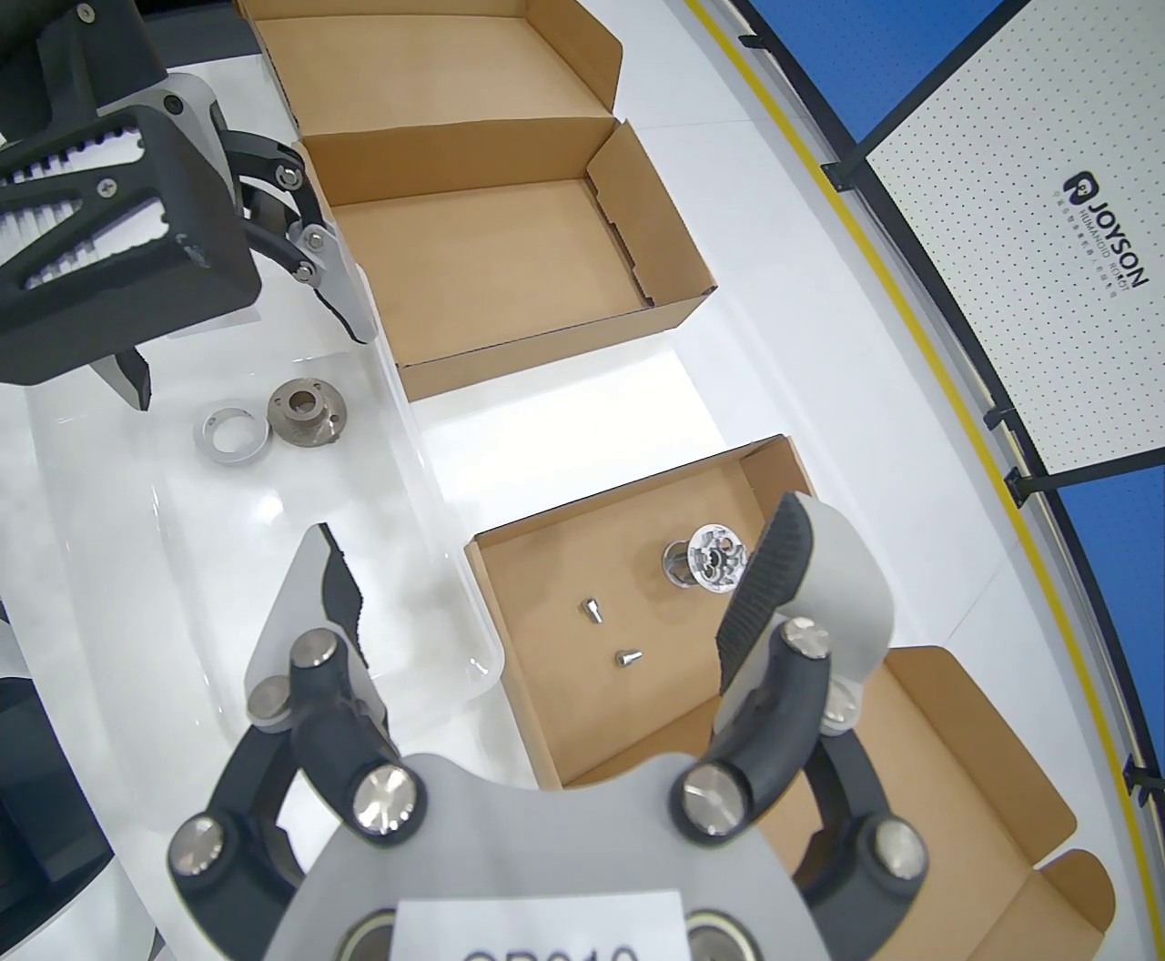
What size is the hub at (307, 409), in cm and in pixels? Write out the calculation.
Actual size ~ 5.3 cm
Opposite edges: (307, 378), (307, 447)
Size in the image = 447 - 378 = 69 px
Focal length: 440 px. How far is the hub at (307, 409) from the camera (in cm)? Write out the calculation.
Distance from the camera = focal length * actual size / size in the image = 440 * 5.3 / 69 = 33.8 cm
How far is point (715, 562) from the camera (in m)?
0.367
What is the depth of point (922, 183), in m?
1.495
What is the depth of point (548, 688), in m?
0.354
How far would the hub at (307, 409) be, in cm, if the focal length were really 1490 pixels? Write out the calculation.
Distance from the camera = focal length * actual size / size in the image = 1490 * 5.3 / 69 = 114.4 cm
